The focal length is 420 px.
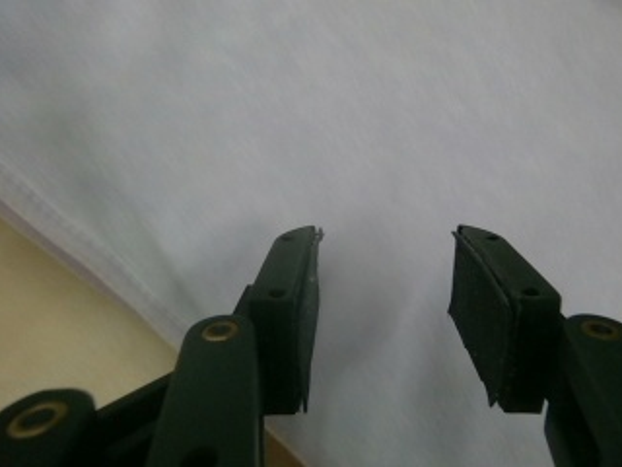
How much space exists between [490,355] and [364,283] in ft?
0.284

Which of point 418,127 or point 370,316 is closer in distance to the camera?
point 370,316

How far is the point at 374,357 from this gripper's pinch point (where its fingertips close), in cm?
5.7

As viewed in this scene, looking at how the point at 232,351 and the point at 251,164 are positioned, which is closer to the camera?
the point at 232,351

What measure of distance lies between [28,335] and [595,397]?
0.146 metres

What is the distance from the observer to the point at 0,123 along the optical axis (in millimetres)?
140

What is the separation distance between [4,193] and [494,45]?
0.220 metres

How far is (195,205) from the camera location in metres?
0.154

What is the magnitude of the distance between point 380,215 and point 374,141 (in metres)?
0.034

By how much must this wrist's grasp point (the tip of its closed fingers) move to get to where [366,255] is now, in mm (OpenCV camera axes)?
(3, 1, 52)

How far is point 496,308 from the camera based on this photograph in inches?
2.88

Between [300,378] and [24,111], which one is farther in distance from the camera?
[24,111]

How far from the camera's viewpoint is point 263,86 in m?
0.175

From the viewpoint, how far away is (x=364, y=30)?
195 millimetres

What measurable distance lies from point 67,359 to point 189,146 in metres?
0.080

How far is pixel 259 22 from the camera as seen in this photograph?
180 mm

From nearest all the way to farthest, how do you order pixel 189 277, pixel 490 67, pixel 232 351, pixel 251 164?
pixel 232 351
pixel 189 277
pixel 251 164
pixel 490 67

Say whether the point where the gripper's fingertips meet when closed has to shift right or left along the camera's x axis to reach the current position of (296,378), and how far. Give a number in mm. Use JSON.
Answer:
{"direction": "left", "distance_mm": 22}

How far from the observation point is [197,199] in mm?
155

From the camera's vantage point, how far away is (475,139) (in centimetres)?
19.5

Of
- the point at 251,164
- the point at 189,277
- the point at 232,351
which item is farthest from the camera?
the point at 251,164

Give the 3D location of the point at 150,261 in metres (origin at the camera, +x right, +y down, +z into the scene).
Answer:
(-0.053, 0.009, 0.146)

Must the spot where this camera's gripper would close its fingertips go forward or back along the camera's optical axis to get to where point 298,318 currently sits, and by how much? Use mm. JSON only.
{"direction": "back", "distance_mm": 38}

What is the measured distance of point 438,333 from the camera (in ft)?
0.525

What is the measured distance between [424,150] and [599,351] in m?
0.139

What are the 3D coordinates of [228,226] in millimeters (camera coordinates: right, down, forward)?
(-28, -2, 150)

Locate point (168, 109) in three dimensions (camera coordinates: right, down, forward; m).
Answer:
(-0.053, -0.046, 0.161)
